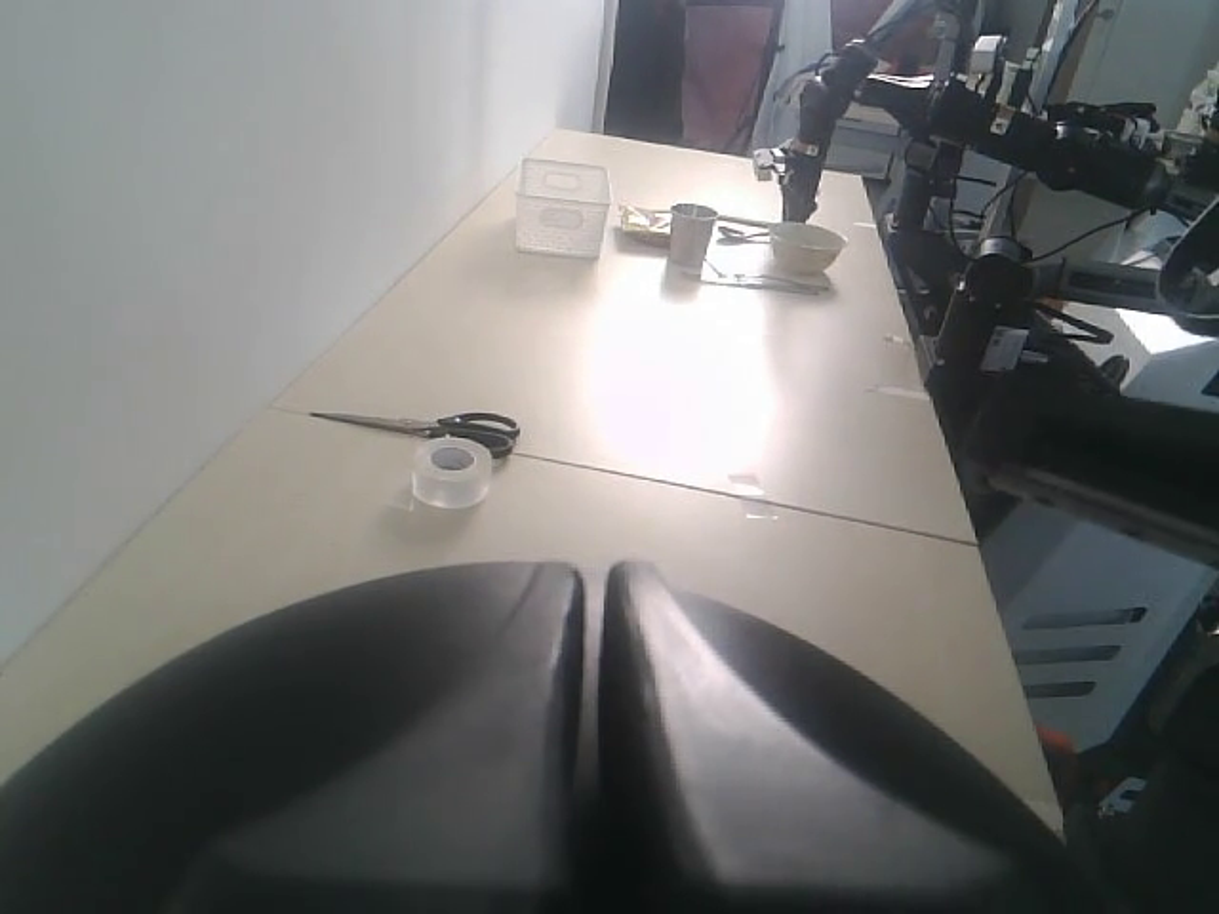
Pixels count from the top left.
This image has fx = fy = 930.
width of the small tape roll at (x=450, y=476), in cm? ~6.4 cm
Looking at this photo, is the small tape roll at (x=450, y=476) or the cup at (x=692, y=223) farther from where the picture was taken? The cup
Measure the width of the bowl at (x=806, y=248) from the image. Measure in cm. ~10.6 cm
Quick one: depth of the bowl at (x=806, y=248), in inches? ~54.3 in
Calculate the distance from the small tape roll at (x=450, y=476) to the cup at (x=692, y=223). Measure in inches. ~27.8 in
